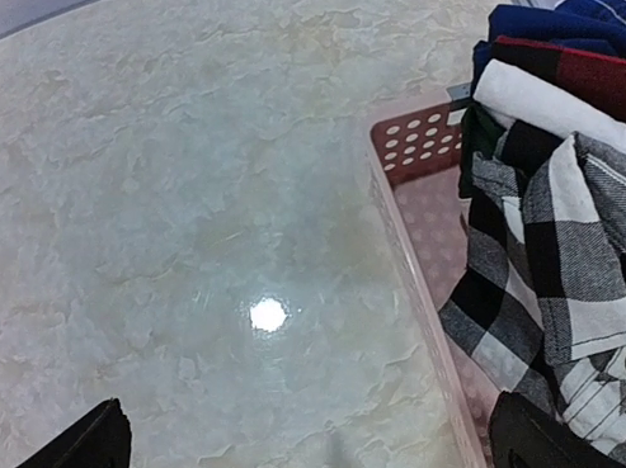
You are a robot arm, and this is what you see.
Gripper fingertips — closer to the pink basket at (412, 138) or the checked shirt at (570, 284)?
A) the checked shirt
B) the pink basket
Answer: A
